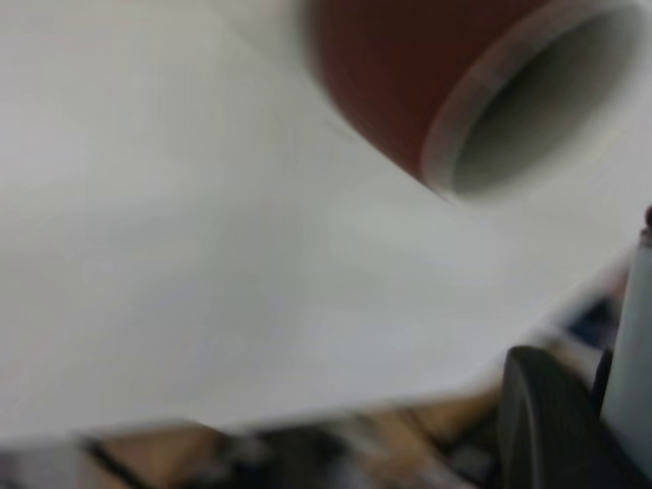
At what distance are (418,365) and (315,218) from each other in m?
0.306

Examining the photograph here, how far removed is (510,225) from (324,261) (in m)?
0.180

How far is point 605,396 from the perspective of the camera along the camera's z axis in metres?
0.106

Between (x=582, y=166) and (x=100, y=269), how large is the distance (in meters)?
0.376

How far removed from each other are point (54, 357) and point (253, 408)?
20.0 cm

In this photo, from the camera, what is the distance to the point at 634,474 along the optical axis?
0.282 ft

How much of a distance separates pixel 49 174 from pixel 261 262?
0.143 metres

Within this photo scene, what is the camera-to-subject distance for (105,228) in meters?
0.302

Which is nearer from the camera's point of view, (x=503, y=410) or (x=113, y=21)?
(x=503, y=410)

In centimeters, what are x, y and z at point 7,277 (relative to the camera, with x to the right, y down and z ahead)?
(-15.1, 1.2, 29.2)

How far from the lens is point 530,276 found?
62.0 centimetres

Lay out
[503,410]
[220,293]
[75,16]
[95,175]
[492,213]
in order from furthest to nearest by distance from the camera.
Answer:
[492,213]
[220,293]
[95,175]
[75,16]
[503,410]

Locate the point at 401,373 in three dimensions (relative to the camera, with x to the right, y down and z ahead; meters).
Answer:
(0.069, 0.122, 0.626)

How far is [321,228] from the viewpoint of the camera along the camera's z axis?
388 millimetres

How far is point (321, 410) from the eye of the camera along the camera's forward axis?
591 millimetres

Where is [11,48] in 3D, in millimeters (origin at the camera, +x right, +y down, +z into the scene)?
(-112, -71, 220)

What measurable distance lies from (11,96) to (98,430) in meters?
0.260

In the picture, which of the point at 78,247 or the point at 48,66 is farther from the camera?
the point at 78,247

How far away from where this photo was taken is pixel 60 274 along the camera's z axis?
0.308 meters

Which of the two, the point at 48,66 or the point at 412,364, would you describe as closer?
the point at 48,66

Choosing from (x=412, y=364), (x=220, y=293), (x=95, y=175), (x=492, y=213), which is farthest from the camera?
(x=412, y=364)

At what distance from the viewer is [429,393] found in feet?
2.214

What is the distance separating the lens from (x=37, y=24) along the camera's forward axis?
0.219 metres
